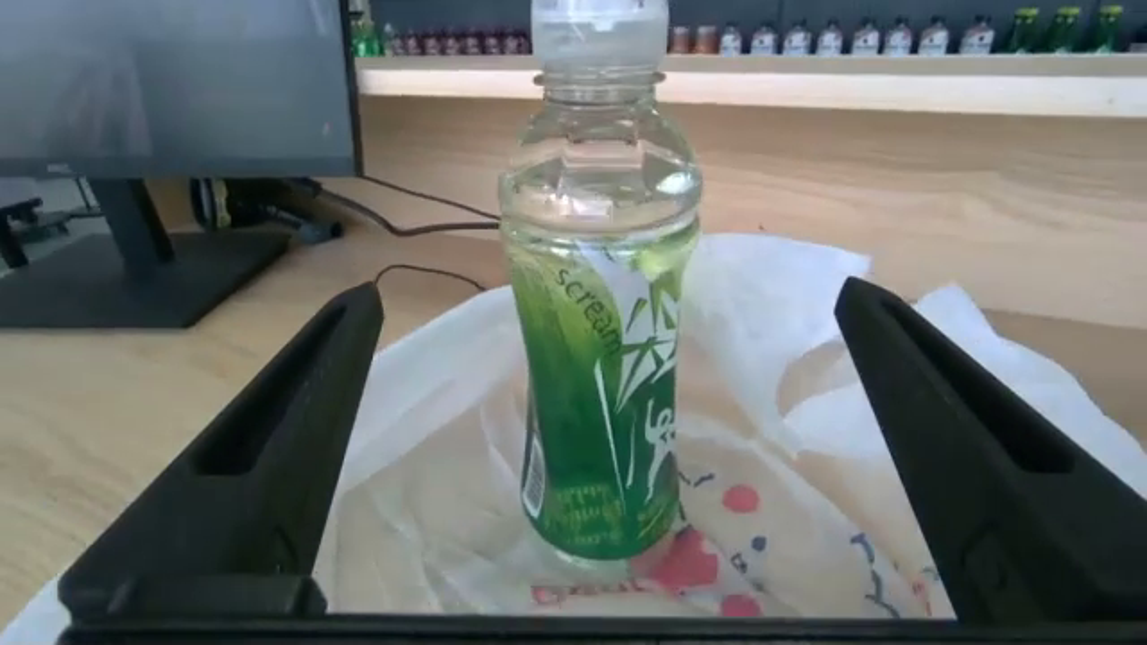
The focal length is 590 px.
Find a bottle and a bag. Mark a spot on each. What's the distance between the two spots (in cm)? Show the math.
Bottle: pixel (601, 359), depth: about 18.3 cm
Bag: pixel (809, 341), depth: about 21.5 cm
Gap in the image plane: about 7.8 cm
Depth gap = 21.5 - 18.3 = 3.2 cm
Distance = sqrt(gap in the image plane^2 + depth gap^2) = sqrt(7.8^2 + 3.2^2) = 8.4 cm
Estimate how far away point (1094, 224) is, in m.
0.385
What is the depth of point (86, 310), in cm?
46.7
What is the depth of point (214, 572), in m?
0.061
